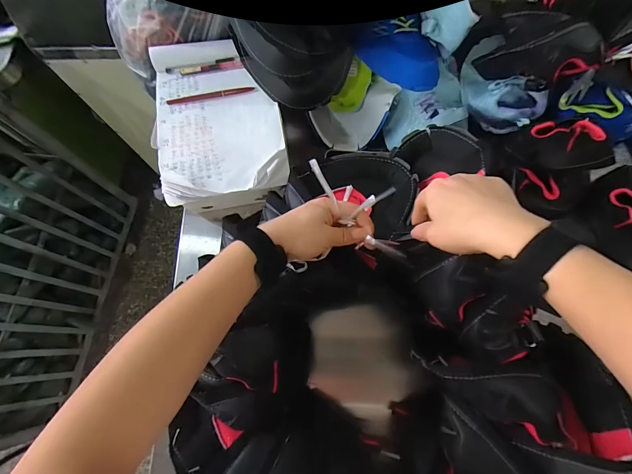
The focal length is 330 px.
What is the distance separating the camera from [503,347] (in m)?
0.33

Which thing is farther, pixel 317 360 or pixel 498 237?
pixel 317 360

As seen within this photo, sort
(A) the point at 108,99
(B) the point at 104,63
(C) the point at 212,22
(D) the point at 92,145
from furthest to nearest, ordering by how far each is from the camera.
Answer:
(D) the point at 92,145
(A) the point at 108,99
(B) the point at 104,63
(C) the point at 212,22

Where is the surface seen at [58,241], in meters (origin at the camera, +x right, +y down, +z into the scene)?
(-0.737, 0.012, 0.936)

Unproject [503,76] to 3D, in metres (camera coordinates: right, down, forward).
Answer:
(0.297, -0.254, 0.518)

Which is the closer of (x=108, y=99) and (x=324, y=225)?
(x=324, y=225)

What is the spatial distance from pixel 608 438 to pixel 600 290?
267 millimetres

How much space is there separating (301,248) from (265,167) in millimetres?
196

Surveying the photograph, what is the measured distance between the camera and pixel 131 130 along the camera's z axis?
3.440 ft

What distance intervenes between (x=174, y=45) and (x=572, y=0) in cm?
59.6

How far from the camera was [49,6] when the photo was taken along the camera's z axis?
75.0 centimetres

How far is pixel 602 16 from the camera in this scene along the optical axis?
448mm

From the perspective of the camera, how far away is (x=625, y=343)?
19.7 cm

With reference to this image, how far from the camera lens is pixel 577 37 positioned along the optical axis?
1.391ft

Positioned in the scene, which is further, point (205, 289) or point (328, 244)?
point (328, 244)

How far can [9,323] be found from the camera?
82.8cm

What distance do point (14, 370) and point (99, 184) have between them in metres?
0.56

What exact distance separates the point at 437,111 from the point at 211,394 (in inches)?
21.05

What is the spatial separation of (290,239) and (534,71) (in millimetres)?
443

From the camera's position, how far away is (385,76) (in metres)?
0.52

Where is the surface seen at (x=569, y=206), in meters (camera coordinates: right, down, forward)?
(0.422, -0.051, 0.544)

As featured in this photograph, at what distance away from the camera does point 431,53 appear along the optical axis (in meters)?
0.53

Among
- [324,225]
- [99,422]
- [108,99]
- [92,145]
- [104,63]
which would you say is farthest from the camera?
[92,145]
